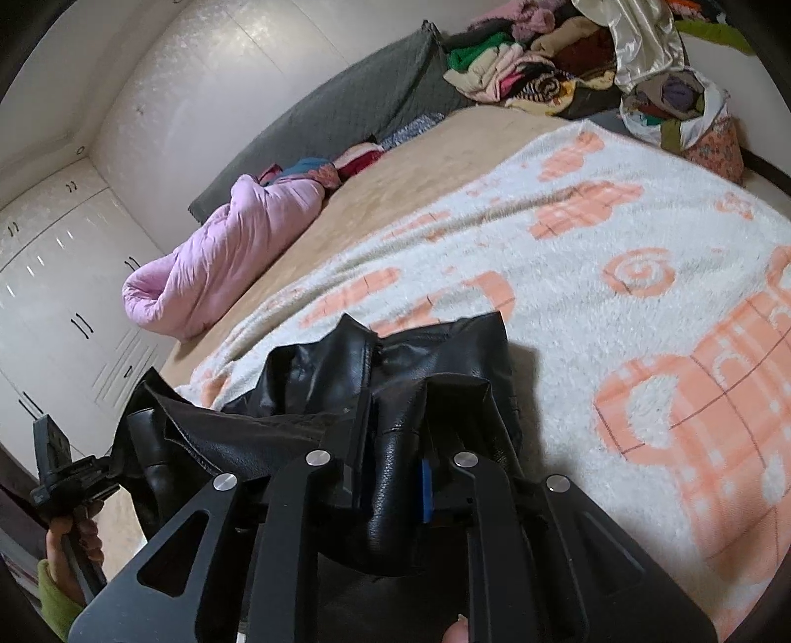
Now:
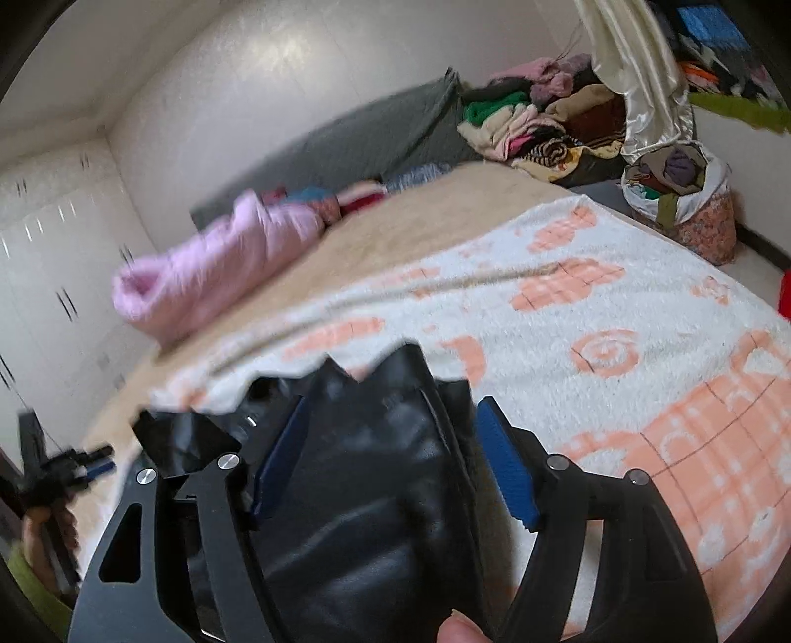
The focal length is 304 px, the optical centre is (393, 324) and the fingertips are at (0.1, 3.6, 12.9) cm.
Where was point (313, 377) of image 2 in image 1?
[331, 337]
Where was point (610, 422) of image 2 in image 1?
[656, 345]
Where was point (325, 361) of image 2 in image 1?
[342, 319]
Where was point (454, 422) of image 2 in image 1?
[491, 361]
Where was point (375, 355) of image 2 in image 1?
[394, 306]
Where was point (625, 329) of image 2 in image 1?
[655, 247]
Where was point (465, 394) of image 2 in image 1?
[499, 329]
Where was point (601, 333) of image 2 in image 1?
[631, 253]
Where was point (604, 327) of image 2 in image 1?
[632, 247]
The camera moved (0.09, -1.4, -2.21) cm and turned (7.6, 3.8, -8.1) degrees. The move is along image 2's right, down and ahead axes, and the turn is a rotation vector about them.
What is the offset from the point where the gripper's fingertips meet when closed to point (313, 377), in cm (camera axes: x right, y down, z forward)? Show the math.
Match in image 1: (331, 337)
Lens distortion: small
Corrected for the turn = (331, 337) rotated by (-7.6, -3.8, 8.1) degrees = (305, 368)
Shift in y = 368 - 377 = -9 px, too small to triangulate
Depth by eye: about 35.7 cm
Right of the camera: about -9.7 cm
Down from the camera: about 6.4 cm
Offset = (right, down, depth) - fingertips = (-9.7, 6.4, 35.7) - (0.1, 3.6, 12.9) = (-9.8, 2.8, 22.8) cm
Would the fingertips close on that exact spot? no
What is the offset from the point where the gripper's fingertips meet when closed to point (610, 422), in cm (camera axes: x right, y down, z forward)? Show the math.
Match in image 1: (656, 345)
Lens distortion: too large to triangulate
Depth by eye: about 16.9 cm
Right of the camera: about 15.6 cm
Down from the camera: about 7.0 cm
Offset = (right, down, depth) - fingertips = (15.6, 7.0, 16.9) - (0.1, 3.6, 12.9) = (15.5, 3.4, 4.0) cm
Would the fingertips close on that exact spot? no
